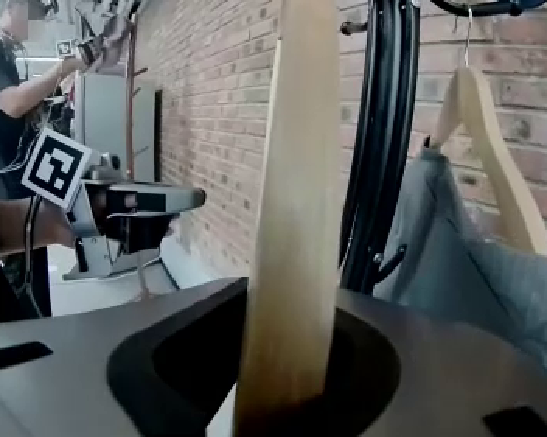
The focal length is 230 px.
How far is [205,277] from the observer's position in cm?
138.0

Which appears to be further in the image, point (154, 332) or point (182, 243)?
point (182, 243)

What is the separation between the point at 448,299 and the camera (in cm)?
16.2

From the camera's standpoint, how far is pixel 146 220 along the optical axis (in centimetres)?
27.0

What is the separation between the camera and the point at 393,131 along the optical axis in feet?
0.632

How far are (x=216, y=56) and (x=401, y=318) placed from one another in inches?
44.60

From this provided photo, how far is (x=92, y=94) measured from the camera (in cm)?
112.2

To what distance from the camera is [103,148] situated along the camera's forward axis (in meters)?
1.292

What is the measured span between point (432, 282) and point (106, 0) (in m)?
3.472

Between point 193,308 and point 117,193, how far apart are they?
7.77 inches

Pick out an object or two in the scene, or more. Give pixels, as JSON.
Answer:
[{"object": "grey garment", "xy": [491, 249]}]

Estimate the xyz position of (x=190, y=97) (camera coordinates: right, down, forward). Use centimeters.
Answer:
(-46.1, -65.1, 112.1)

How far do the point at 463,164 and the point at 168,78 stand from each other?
1.698m

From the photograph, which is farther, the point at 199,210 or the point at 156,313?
the point at 199,210

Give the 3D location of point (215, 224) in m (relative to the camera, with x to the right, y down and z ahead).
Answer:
(-0.288, 0.036, 1.161)

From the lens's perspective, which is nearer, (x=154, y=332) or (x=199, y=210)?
(x=154, y=332)

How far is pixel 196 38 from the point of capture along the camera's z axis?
0.969m

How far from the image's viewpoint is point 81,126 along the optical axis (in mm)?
1166
